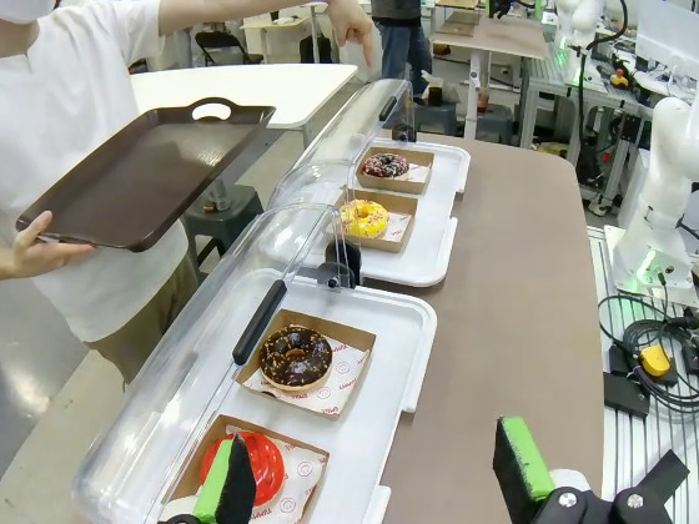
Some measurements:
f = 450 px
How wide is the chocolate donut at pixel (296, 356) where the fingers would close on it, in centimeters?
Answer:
8.9 cm.
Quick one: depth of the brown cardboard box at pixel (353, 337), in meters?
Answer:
0.593 m.
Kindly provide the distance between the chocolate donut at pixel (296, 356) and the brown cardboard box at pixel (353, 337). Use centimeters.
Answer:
8.2 cm.
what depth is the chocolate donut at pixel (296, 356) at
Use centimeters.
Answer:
56.3 cm.
